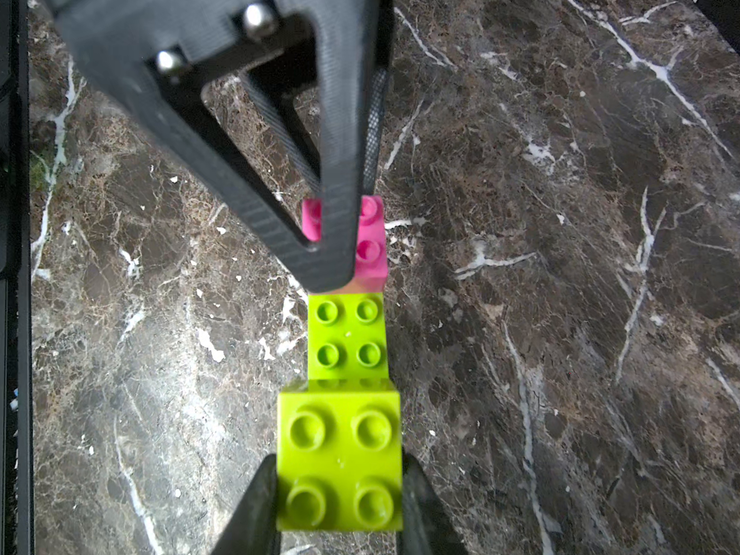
If a second camera were placed far out along the first camera's view direction, facing back at it, which object would it see as closer, the pink brick at (370,276) or the lime green brick at (338,455)?
=> the pink brick
At a constant speed, which of the pink brick at (370,276) or the lime green brick at (338,455) would the camera reach later if heading straight for it?
=> the pink brick
